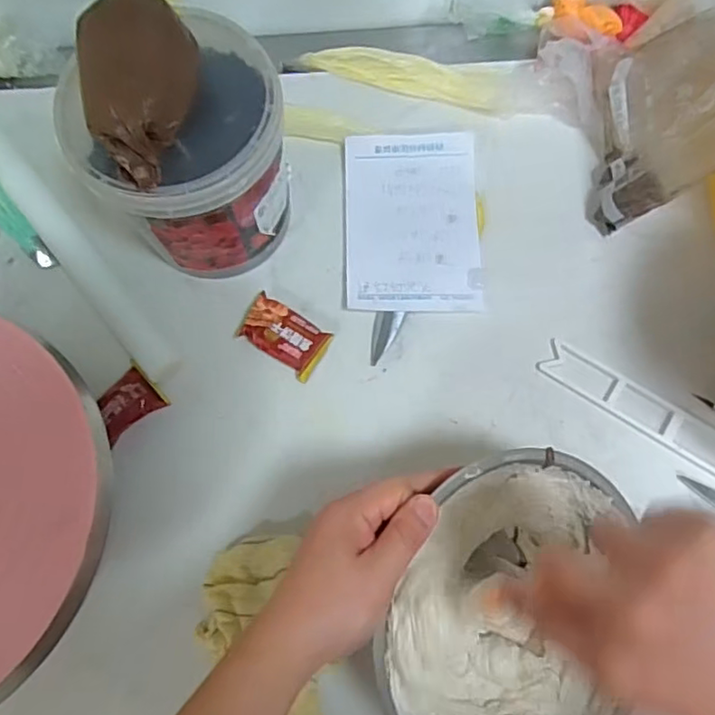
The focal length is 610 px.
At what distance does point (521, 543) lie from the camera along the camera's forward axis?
0.502 metres

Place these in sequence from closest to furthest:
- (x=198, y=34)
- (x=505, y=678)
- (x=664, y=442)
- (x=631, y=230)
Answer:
1. (x=505, y=678)
2. (x=198, y=34)
3. (x=664, y=442)
4. (x=631, y=230)

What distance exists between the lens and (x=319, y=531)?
1.209ft

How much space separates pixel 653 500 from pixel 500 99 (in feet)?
1.369

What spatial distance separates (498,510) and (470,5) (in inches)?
20.25

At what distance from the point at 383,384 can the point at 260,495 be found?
0.151m

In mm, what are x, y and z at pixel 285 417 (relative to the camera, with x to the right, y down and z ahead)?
(-67, 55, 562)

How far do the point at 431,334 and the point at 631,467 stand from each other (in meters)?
0.214

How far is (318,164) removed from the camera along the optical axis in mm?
622

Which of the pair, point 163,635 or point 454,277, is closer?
point 163,635

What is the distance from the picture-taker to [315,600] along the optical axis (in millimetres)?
352

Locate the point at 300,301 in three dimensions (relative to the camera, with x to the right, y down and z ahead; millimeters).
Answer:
(-56, -55, 598)

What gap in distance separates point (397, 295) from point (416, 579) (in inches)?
11.18

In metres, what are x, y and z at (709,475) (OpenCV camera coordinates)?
(0.308, 0.103, 0.537)

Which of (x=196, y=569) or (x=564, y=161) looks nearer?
(x=196, y=569)

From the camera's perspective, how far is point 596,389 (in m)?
0.561

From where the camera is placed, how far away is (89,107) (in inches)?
16.50

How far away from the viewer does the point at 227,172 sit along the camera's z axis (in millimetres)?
447

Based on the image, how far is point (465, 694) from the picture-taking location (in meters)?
0.413

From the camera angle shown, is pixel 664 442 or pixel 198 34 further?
pixel 664 442

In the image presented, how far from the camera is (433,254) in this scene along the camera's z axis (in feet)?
1.947

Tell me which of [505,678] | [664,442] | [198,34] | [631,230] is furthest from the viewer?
[631,230]

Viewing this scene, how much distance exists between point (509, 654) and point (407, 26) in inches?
24.86
